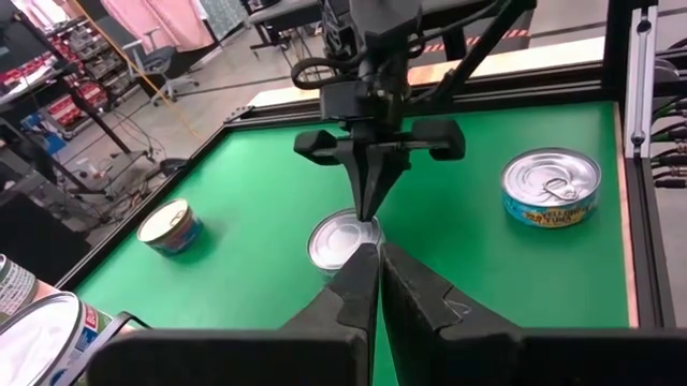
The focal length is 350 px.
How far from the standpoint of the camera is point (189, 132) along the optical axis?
3438 millimetres

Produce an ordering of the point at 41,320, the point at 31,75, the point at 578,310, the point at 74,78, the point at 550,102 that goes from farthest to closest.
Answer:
the point at 74,78 > the point at 31,75 > the point at 550,102 > the point at 578,310 > the point at 41,320

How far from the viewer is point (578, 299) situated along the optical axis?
0.270 metres

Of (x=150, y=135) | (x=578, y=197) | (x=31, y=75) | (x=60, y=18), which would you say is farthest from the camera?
(x=60, y=18)

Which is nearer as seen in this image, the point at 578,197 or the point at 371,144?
the point at 578,197

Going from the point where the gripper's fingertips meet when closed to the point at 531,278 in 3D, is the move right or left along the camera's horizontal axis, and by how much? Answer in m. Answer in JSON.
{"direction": "right", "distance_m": 0.148}

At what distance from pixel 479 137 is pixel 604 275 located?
231 millimetres

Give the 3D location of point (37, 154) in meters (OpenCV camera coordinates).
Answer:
(-2.379, -0.317, 2.642)

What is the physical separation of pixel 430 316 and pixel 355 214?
0.329 meters

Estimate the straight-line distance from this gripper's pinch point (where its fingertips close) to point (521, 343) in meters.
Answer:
0.075

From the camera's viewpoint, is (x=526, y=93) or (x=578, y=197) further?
(x=526, y=93)

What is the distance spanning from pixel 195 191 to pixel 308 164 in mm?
235

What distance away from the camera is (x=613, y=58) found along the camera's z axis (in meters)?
0.388

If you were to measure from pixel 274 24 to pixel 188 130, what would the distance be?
2890 mm

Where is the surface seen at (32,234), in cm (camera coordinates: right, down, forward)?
(-199.9, 24.3, 218.9)

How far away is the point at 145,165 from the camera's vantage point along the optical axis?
10.485ft

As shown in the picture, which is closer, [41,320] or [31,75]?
[41,320]

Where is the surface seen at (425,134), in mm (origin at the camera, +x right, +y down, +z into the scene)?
(74, -58, 326)

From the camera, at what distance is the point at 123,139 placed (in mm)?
3720

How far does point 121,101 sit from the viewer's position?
4837 millimetres

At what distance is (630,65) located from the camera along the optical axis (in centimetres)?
35.3

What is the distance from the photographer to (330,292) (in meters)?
0.071

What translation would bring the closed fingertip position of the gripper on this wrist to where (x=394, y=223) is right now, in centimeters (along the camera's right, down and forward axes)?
(4.5, 1.3, 29.3)

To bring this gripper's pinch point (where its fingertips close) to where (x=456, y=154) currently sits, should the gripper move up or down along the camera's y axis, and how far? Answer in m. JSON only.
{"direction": "up", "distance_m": 0.060}

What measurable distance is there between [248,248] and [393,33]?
31.9 centimetres

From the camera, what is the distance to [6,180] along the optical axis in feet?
7.762

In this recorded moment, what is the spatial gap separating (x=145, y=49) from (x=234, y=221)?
16.361ft
